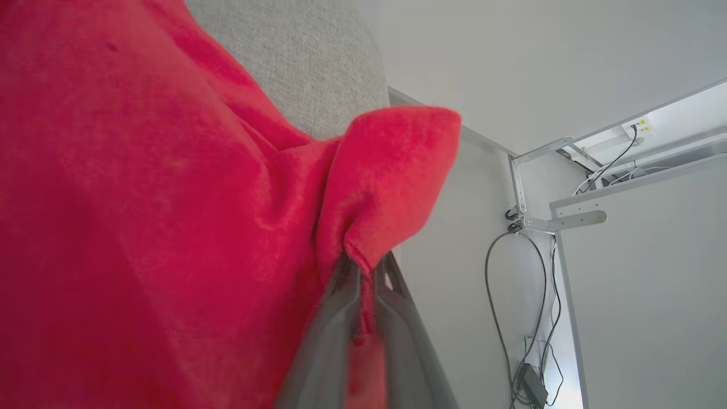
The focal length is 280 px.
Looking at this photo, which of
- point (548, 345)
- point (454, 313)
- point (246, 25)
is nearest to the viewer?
point (246, 25)

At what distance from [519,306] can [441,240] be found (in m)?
0.258

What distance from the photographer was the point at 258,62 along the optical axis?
0.190 m

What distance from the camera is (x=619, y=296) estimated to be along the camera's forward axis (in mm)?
546

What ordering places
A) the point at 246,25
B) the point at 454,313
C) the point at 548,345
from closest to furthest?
the point at 246,25 → the point at 454,313 → the point at 548,345

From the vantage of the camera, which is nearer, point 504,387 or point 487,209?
point 504,387

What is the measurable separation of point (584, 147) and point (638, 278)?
0.433 metres

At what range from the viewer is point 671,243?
50.4 centimetres

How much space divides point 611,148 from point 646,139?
82 millimetres

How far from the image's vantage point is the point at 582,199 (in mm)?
633

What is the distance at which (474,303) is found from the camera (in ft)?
1.711

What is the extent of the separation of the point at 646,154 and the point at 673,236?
0.428 metres

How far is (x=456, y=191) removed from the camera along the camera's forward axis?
1.915 feet

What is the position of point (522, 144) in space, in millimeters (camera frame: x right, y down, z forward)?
(403, -151, 695)

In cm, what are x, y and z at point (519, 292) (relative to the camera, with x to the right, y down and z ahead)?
(34.7, 19.5, 60.8)

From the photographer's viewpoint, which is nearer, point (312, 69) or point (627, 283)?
point (312, 69)

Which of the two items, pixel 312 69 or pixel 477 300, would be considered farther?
pixel 477 300

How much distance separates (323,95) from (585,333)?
2.344 ft

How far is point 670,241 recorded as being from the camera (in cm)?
50.6

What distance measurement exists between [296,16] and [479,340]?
0.556 meters

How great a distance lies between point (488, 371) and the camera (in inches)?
19.52

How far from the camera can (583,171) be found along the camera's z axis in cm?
89.1

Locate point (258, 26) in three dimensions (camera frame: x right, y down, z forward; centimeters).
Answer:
(-7.4, -12.7, 19.8)
